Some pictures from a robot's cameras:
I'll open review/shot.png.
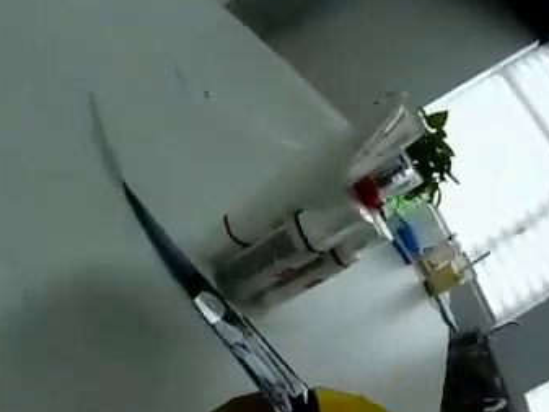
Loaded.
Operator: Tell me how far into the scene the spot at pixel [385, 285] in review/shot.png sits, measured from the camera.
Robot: 61.3 cm
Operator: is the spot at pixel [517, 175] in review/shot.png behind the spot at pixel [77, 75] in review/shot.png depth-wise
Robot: yes
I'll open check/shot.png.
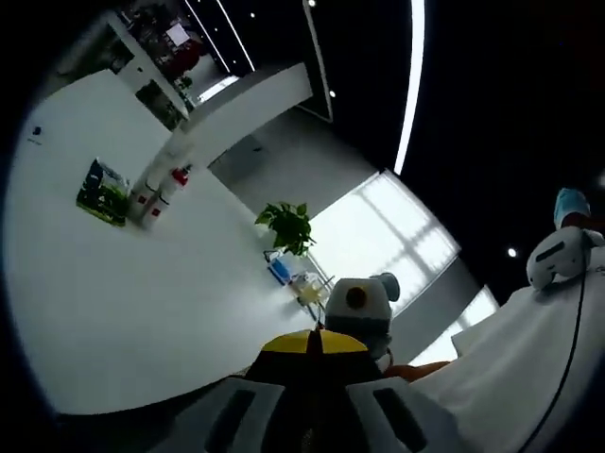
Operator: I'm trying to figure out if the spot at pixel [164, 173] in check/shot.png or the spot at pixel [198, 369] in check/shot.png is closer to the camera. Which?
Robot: the spot at pixel [198, 369] in check/shot.png
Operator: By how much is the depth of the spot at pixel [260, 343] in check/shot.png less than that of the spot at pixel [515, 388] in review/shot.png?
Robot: 140.8 cm
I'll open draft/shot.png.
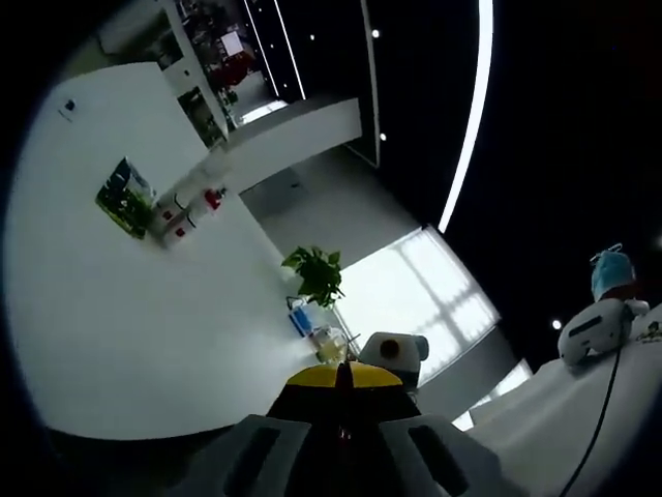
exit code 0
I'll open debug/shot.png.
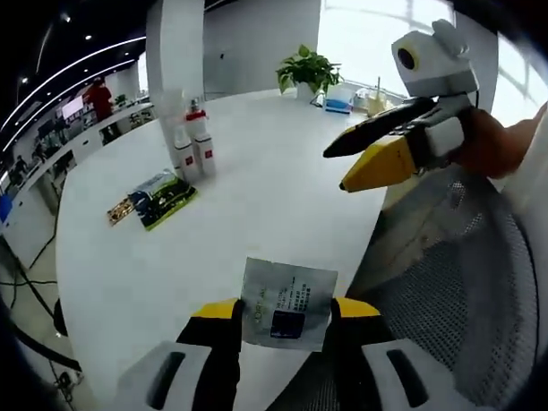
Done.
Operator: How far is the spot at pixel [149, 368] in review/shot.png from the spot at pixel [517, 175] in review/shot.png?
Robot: 260.6 cm
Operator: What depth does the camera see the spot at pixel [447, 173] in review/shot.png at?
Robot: 108.0 cm
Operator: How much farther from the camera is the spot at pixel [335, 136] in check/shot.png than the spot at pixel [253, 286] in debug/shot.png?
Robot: 294.3 cm
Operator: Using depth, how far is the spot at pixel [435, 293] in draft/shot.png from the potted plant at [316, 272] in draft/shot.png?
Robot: 185.3 cm
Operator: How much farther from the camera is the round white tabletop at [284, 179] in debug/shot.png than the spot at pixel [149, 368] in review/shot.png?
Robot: 18.7 cm
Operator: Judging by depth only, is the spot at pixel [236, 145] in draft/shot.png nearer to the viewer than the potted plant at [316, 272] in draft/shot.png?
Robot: no
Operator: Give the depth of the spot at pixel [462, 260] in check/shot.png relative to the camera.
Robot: 218.9 cm
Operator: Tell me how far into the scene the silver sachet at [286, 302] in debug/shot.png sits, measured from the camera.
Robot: 10.3 cm
